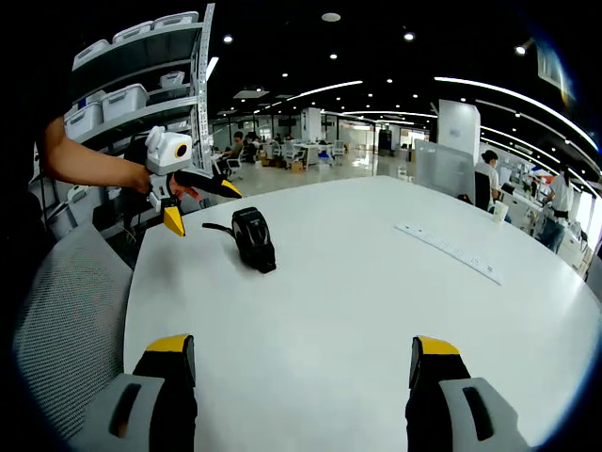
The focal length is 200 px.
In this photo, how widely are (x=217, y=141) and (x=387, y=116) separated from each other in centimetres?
483.2

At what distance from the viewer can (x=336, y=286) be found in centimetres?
27.8

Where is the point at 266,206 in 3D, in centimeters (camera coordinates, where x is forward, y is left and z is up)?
(56.4, 10.6, 10.0)

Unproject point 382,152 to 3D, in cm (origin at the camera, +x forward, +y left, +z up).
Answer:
(472.3, -214.1, 242.1)

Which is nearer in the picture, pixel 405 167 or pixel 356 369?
pixel 356 369

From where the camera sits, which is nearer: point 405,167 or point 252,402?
point 252,402

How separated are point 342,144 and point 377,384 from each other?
535.7 cm

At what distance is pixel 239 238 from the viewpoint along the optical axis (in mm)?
322

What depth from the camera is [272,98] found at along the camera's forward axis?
4383 millimetres

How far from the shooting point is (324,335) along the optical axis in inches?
8.12

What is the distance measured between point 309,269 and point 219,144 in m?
5.700

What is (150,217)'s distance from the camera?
0.820 m

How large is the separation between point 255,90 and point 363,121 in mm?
3000

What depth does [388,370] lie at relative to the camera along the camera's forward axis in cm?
16.0

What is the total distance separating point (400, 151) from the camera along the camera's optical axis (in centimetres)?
467.8

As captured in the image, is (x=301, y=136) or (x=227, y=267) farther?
(x=301, y=136)

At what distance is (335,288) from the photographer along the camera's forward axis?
274 millimetres

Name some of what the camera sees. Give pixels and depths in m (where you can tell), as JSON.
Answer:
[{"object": "white table", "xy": [357, 282], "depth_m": 0.283}, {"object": "mesh chair", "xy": [71, 311]}]
